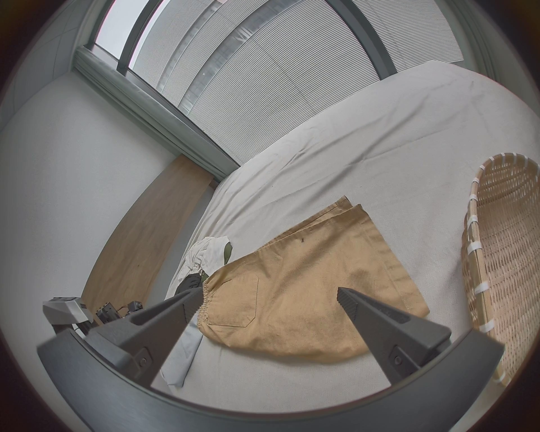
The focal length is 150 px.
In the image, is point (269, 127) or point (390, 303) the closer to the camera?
point (390, 303)

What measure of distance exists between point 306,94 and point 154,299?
5.443 ft

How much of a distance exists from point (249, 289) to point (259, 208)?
0.295 m

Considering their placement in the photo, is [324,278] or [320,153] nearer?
[324,278]

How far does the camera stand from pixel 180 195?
105.9 cm

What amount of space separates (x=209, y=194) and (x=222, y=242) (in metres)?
0.960

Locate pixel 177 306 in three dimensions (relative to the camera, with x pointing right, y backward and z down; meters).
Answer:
(-0.048, -0.062, 0.047)

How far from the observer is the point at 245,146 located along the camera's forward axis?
116.0cm

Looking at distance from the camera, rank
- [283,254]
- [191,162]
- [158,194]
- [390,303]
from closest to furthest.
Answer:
1. [390,303]
2. [283,254]
3. [158,194]
4. [191,162]

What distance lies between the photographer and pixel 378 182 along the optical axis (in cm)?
25.1

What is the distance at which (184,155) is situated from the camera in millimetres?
1185

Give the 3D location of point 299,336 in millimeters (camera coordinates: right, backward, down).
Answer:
(41, -156, 157)

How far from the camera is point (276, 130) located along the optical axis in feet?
3.315

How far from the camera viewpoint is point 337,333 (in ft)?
0.453

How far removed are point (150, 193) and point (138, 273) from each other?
0.565m

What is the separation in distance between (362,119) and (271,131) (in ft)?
2.479

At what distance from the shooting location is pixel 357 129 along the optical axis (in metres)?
0.391

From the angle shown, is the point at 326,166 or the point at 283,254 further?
the point at 326,166

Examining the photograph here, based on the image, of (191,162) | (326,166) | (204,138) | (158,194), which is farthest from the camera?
(191,162)

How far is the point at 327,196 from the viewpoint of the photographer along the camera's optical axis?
33.2 cm

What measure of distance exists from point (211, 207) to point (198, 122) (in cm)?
75.8

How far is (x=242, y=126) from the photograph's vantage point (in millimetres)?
1034

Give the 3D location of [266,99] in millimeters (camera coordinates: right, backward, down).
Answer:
(-18, -846, -813)
